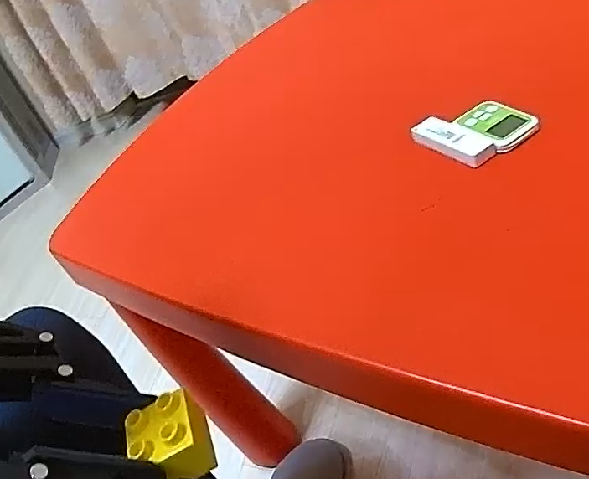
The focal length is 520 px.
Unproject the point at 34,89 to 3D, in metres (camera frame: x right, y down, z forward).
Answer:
(-1.093, -0.657, 1.888)

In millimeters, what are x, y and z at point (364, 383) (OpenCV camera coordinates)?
(32, 68, 236)

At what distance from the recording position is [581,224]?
9.07 inches

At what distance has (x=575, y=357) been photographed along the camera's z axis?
0.183m

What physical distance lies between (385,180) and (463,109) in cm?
8.8

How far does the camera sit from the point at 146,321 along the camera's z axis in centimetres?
51.0

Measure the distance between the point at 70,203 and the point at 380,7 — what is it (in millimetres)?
1569

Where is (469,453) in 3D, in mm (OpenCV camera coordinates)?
(230, 285, 618)

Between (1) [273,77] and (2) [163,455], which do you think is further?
(1) [273,77]

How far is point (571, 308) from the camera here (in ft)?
0.656

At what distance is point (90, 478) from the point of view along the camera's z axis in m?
0.162

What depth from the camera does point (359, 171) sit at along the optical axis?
0.330 meters

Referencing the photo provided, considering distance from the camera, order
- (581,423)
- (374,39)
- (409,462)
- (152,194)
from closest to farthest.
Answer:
(581,423) → (152,194) → (374,39) → (409,462)

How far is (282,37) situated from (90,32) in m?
1.404

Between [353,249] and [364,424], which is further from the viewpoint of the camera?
[364,424]

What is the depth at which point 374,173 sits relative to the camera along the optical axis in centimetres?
32.3

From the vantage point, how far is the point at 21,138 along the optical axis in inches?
77.49

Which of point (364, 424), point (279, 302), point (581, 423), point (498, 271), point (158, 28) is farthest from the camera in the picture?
point (158, 28)

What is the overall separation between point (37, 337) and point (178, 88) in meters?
1.883

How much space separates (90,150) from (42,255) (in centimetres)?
64.2

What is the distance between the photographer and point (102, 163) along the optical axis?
194.0 cm

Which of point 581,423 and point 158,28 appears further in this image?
point 158,28

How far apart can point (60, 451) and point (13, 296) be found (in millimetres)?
1644
